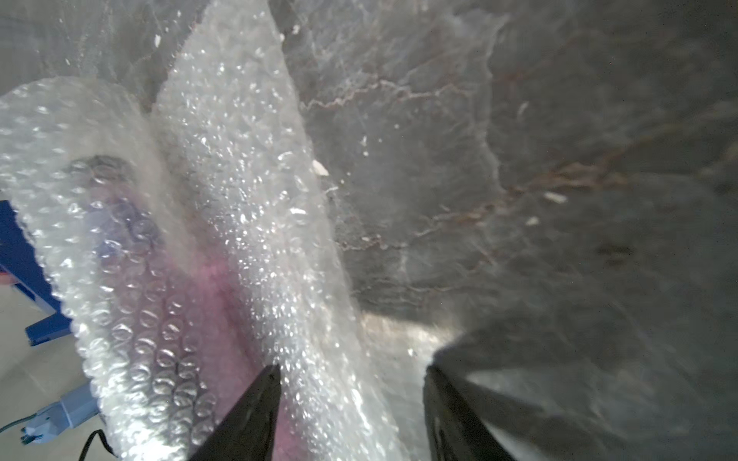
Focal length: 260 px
**Is the closest approach of the TCP's axis to the shiny bubble wrap at (216,236) within 1.4 inches?**
No.

